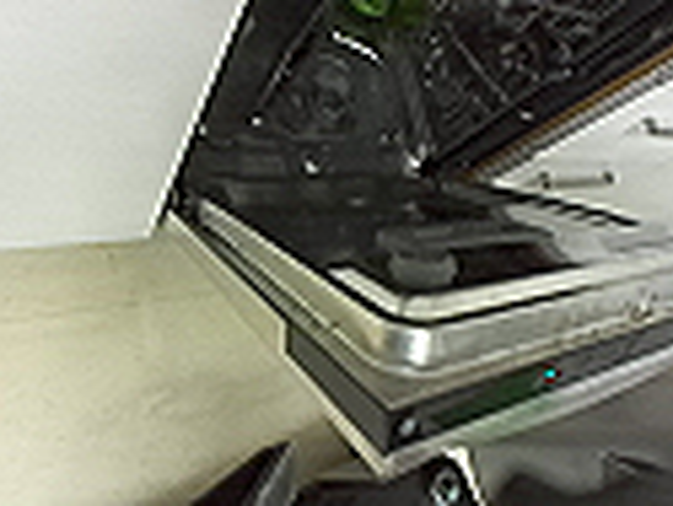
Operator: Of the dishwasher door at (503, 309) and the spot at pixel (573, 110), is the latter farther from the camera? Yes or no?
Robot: yes
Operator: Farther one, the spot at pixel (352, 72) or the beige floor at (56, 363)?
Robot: the spot at pixel (352, 72)
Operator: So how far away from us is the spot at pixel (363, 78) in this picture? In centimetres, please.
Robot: ~114.9 centimetres
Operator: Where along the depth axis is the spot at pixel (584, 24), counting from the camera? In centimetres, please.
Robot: ~77.2 centimetres
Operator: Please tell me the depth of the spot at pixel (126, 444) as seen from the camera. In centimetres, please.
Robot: ~89.4 centimetres
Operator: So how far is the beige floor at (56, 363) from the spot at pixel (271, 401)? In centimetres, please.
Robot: ~40.2 centimetres
